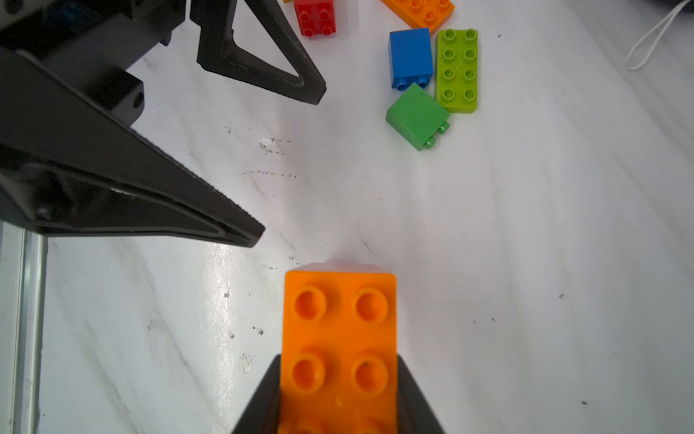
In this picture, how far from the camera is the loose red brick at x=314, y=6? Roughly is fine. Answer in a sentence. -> The camera sees the loose red brick at x=314, y=6 at a depth of 22 cm.
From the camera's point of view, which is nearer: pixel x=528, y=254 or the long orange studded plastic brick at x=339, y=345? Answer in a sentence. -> Pixel x=528, y=254 and the long orange studded plastic brick at x=339, y=345 differ in depth, and the closer of them is the long orange studded plastic brick at x=339, y=345.
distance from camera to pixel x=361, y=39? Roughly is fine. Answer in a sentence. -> From the viewpoint of this photo, pixel x=361, y=39 is 25 cm away.
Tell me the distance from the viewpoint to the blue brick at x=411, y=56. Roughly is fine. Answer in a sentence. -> Judging by eye, the blue brick at x=411, y=56 is 22 cm from the camera.
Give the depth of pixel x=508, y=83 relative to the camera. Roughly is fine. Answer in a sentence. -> Looking through the camera, pixel x=508, y=83 is about 24 cm away.
